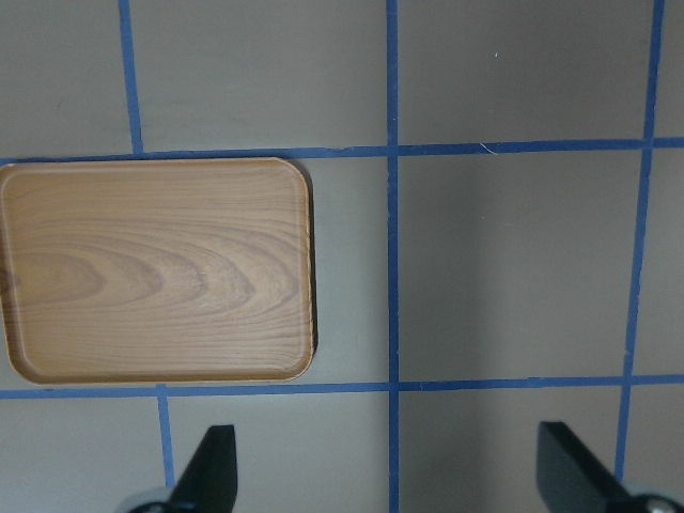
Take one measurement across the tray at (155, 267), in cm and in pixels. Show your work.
Physical span ≈ 22.5 cm
Opposite edges: (154, 161), (159, 382)
Span in the image = √((159 - 154)² + (382 - 161)²) = 221 px
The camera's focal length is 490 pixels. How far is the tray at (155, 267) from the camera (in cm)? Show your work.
Distance = focal length × physical span / span in the image = 490 × 22.5 / 221 = 49.9 cm
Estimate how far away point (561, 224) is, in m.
0.483
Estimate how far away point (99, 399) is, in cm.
51.8
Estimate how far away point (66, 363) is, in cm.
51.0
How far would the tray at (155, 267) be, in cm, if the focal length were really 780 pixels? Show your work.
Distance = focal length × physical span / span in the image = 780 × 22.5 / 221 = 79.4 cm
